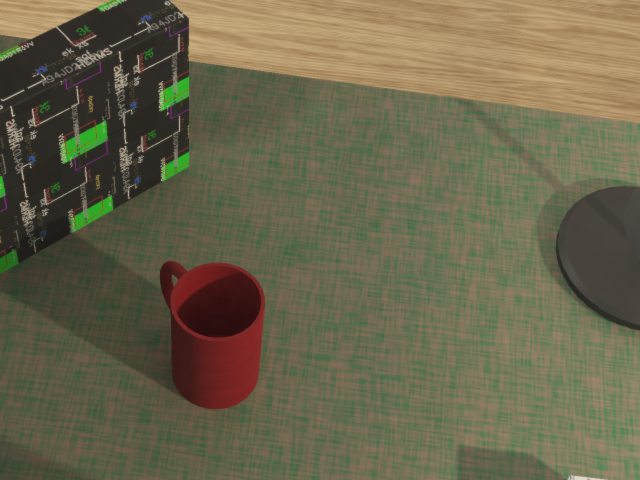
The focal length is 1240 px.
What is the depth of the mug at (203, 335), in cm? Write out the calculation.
Physical span ≈ 6.7 cm
Edges: (171, 335), (261, 335)
Span in pixels = 261 - 171 = 90 px
Depth = focal length × physical span / span in pixels = 1240 × 6.7 / 90 = 92.3 cm
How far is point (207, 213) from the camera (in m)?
1.09
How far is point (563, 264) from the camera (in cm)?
107.8
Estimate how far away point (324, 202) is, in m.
1.11
